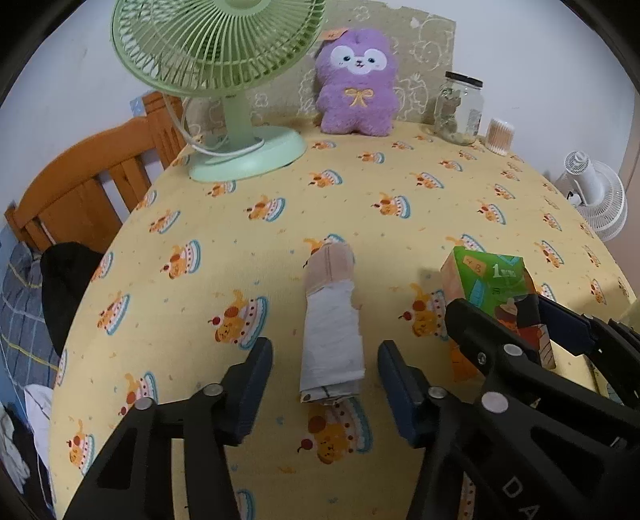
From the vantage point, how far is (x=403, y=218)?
0.203m

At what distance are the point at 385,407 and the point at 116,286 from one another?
228mm

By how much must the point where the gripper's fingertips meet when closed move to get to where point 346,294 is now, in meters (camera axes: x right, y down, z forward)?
(0.012, -0.027, -0.006)

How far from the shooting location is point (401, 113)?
41.4 centimetres

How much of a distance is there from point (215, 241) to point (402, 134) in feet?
1.197

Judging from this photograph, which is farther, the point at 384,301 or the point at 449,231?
the point at 449,231

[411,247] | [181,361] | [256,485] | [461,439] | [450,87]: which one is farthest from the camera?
[450,87]

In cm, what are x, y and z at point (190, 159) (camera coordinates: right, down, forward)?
(-21.0, -19.2, 31.7)

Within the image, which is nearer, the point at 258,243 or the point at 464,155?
the point at 258,243

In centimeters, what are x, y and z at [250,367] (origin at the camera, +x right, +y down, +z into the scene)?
(-2.8, 3.4, 8.8)

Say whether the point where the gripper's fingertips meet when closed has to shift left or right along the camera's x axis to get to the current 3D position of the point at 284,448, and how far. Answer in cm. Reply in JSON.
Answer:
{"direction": "left", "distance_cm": 1.8}

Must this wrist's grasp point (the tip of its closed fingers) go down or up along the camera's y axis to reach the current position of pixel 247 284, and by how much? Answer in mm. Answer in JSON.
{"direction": "up", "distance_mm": 32}

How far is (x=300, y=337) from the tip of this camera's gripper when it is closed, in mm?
14

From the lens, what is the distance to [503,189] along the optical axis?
0.251 metres

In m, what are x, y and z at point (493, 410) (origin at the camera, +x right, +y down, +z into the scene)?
(0.037, 0.028, 0.039)

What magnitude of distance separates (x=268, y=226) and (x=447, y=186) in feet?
0.666

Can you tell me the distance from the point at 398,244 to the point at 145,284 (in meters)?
0.206

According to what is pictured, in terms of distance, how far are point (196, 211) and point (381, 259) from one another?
0.613 ft

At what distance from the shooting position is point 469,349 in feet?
0.264

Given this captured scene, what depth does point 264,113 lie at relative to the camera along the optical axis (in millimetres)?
398

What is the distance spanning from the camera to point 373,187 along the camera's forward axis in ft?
0.778

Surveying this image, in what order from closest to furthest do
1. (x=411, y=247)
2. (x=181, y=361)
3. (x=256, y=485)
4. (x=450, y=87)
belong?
1. (x=256, y=485)
2. (x=181, y=361)
3. (x=411, y=247)
4. (x=450, y=87)

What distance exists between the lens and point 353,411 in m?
0.109

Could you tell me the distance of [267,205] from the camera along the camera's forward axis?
0.721 feet

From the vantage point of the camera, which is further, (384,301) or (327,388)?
(384,301)

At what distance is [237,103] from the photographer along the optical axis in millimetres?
237

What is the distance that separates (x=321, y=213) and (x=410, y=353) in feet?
0.450
